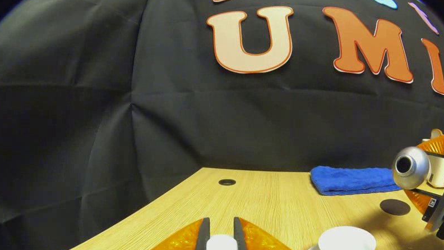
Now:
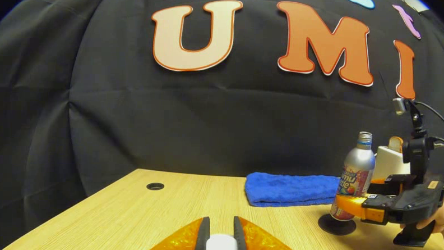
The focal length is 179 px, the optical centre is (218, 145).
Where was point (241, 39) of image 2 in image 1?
[297, 42]
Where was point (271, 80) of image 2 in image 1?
[328, 80]
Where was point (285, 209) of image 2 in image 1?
[351, 196]
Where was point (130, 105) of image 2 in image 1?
[198, 106]
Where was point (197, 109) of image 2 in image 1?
[265, 109]
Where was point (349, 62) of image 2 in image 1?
[392, 61]
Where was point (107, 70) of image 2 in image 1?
[170, 73]
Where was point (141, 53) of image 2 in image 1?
[202, 56]
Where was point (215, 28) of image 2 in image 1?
[273, 33]
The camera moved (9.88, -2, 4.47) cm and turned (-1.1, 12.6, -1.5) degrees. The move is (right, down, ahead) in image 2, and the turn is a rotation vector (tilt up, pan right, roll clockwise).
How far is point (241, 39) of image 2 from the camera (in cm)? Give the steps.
Same point in image 1: (297, 42)
Lens distortion: too large to triangulate
Depth ≈ 46.6 cm
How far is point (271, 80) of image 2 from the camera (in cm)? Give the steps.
Same point in image 1: (328, 80)
Lens distortion: too large to triangulate
Depth ≈ 49.4 cm
